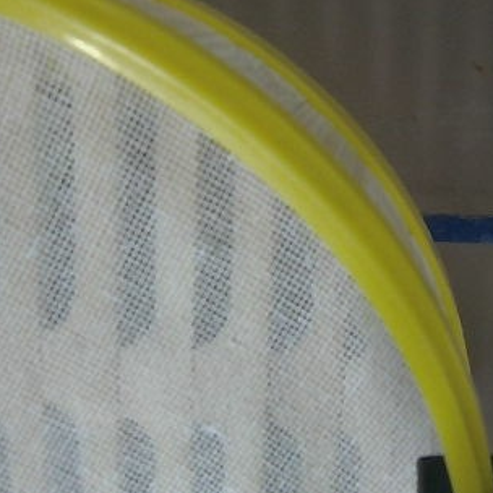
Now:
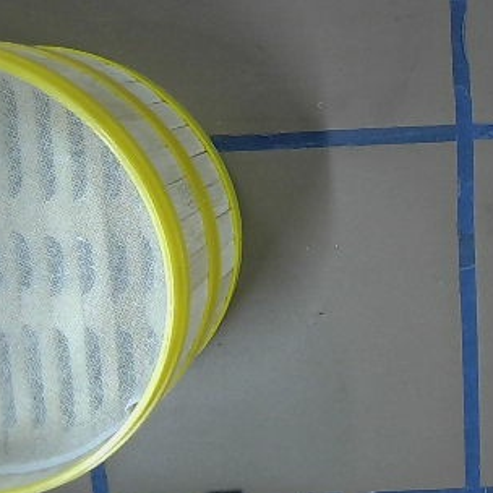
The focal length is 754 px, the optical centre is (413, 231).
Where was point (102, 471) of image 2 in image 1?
out of view
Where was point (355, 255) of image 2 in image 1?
out of view
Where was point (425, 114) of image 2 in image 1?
out of view
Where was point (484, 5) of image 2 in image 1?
out of view
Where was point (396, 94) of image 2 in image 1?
out of view
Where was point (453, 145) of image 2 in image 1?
out of view
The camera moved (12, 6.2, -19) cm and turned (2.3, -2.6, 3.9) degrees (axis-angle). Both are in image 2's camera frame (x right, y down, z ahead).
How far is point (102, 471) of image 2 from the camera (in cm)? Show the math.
Match in image 1: out of view, so can't triangulate
Depth ≈ 49.4 cm
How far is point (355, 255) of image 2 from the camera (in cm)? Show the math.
Match in image 1: out of view, so can't triangulate
Depth ≈ 46.7 cm
